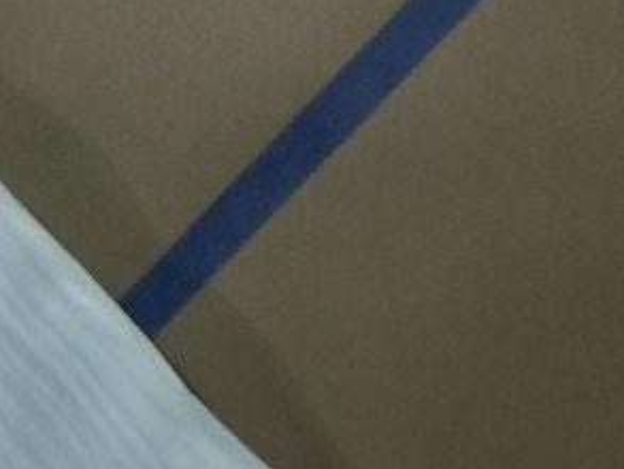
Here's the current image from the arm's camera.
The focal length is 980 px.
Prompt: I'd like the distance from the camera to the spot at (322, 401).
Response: Approx. 180 millimetres

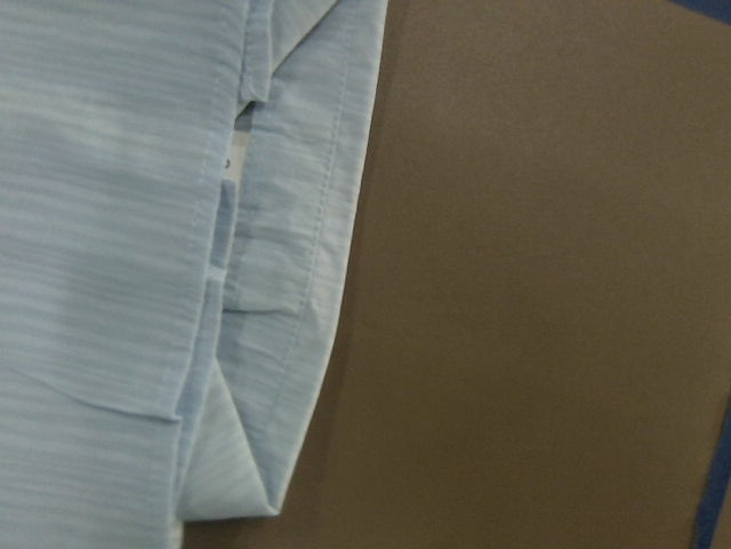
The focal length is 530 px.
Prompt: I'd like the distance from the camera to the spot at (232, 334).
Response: Approx. 183 millimetres

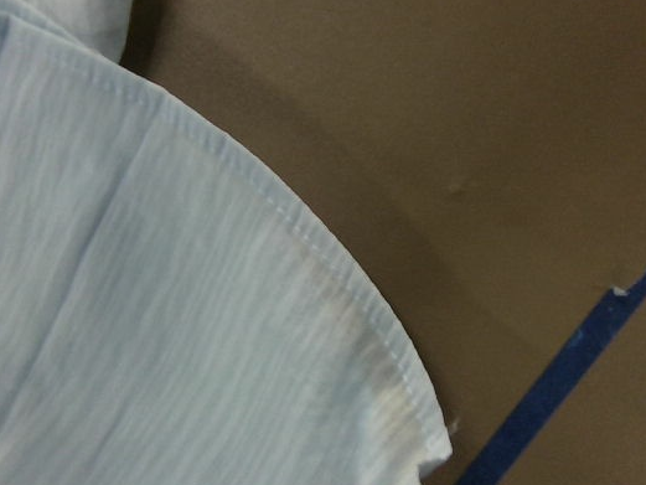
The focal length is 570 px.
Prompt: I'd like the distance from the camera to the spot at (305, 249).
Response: Approx. 169 millimetres

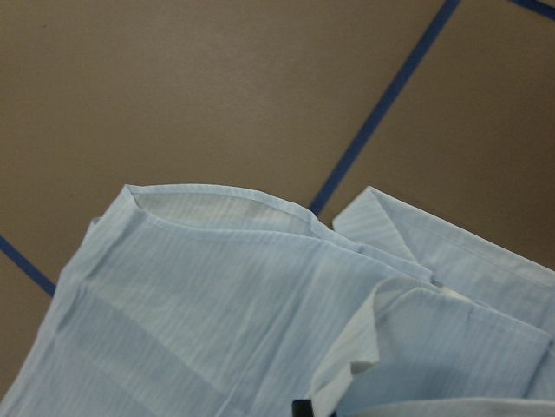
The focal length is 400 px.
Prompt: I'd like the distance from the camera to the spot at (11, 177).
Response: Approx. 370 millimetres

